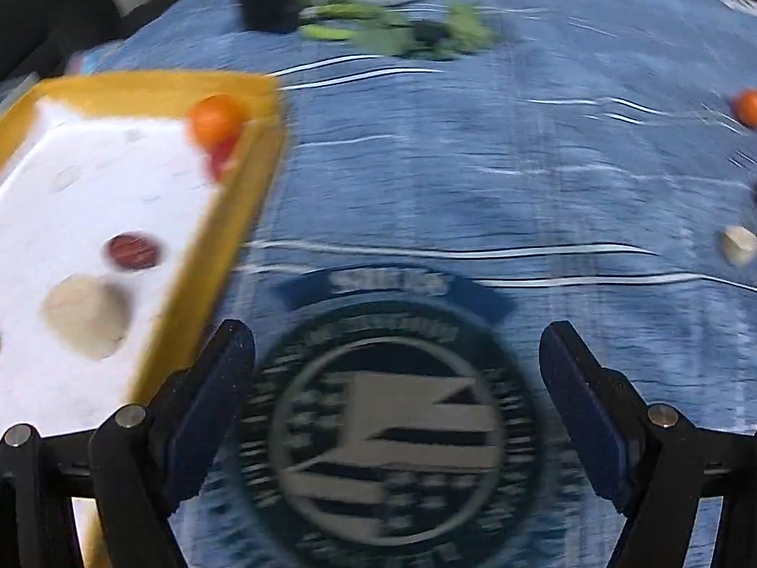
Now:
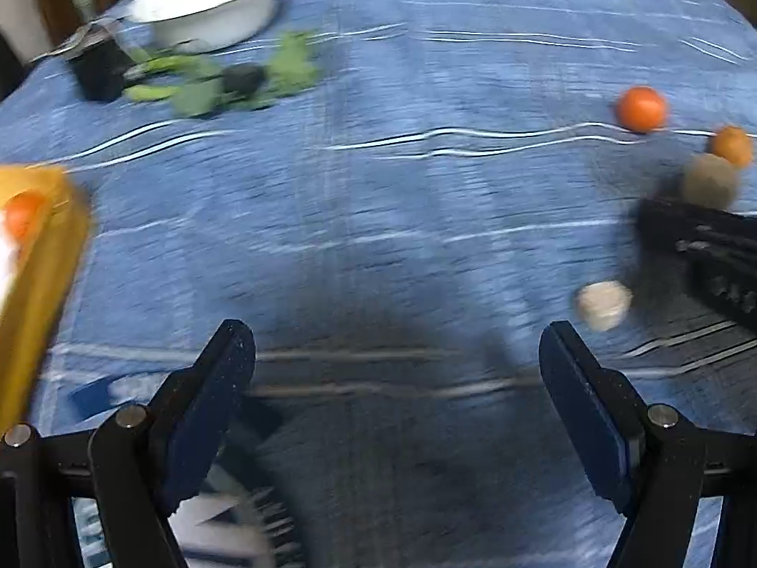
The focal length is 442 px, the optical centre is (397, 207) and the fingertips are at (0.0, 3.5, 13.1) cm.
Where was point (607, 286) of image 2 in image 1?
[745, 228]
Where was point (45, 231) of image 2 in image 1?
[260, 131]
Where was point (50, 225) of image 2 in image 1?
[265, 126]
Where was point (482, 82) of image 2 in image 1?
[633, 66]
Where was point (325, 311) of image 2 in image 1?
[543, 221]
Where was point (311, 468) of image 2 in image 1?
[538, 348]
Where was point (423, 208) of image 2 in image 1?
[611, 152]
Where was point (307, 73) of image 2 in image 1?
[486, 36]
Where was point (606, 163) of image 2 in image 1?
[731, 144]
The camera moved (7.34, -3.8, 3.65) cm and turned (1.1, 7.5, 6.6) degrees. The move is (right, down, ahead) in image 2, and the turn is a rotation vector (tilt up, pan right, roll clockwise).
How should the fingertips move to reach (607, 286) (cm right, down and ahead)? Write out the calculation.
Match in image 1: (745, 228)
Lens distortion: too large to triangulate
Depth by eye ≈ 17.1 cm
Right of the camera ≈ 8.9 cm
Down from the camera ≈ 3.4 cm
Offset = (right, down, depth) - fingertips = (8.9, 3.4, 17.1) - (0.0, 3.5, 13.1) = (8.9, -0.1, 4.0) cm
Would the fingertips close on that exact spot? no
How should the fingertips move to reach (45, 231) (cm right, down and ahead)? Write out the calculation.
Match in image 1: (260, 131)
Lens distortion: too large to triangulate
Depth by eye ≈ 16.5 cm
Right of the camera ≈ -17.2 cm
Down from the camera ≈ 1.2 cm
Offset = (right, down, depth) - fingertips = (-17.2, 1.2, 16.5) - (0.0, 3.5, 13.1) = (-17.2, -2.3, 3.4) cm
Would the fingertips close on that exact spot? no
